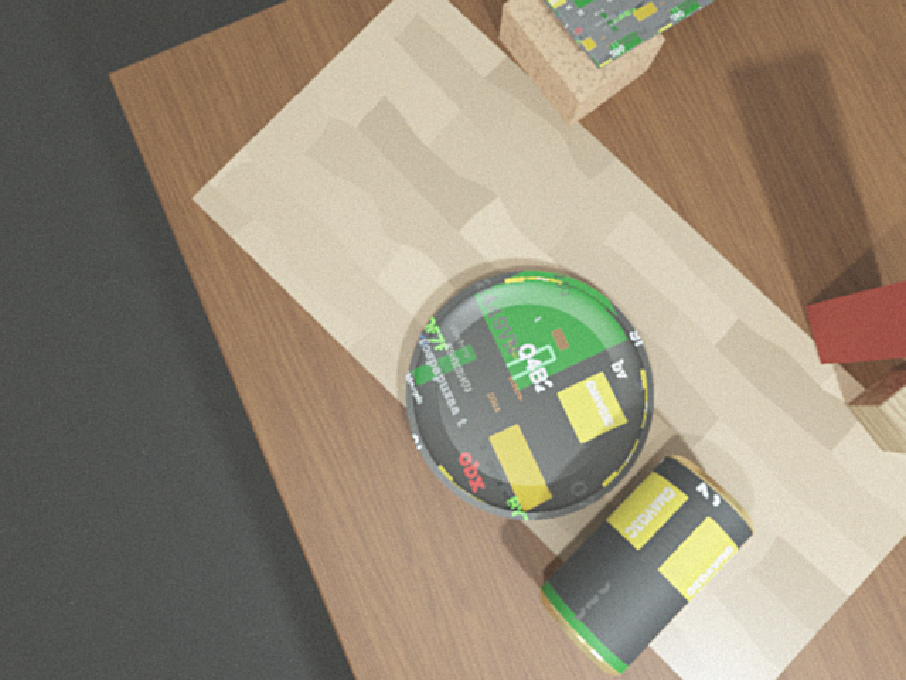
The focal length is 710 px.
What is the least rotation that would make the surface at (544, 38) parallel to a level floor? roughly 0 deg
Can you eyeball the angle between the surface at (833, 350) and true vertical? roughly 0 deg
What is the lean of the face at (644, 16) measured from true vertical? roughly 72 deg
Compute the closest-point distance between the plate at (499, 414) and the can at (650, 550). roughly 10 millimetres
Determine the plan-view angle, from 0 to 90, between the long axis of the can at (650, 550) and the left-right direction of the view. roughly 45 deg
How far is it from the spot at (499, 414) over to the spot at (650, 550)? roughly 126 millimetres
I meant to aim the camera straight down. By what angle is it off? roughly 5 deg
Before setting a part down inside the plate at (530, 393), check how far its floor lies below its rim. roughly 9 millimetres
